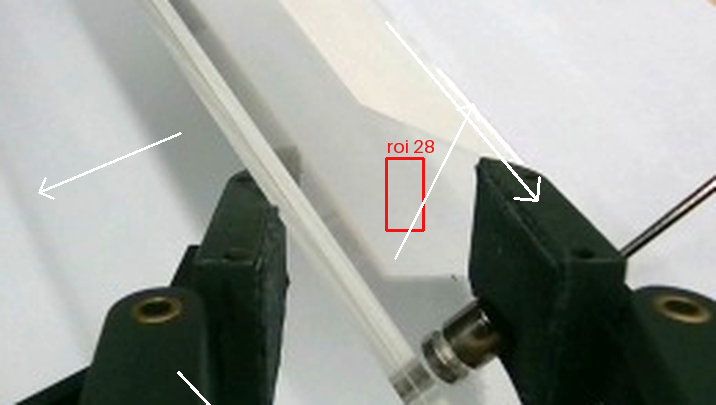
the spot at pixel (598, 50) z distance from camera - 36.8 centimetres.
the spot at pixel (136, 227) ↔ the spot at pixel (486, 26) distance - 23.5 centimetres.
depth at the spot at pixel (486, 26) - 36.1 centimetres.
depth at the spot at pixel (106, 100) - 28.6 centimetres.
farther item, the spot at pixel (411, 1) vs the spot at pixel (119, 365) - The spot at pixel (411, 1).
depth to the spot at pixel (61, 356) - 22.6 centimetres.
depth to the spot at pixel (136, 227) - 25.6 centimetres.
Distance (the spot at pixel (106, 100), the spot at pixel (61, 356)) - 12.5 centimetres.
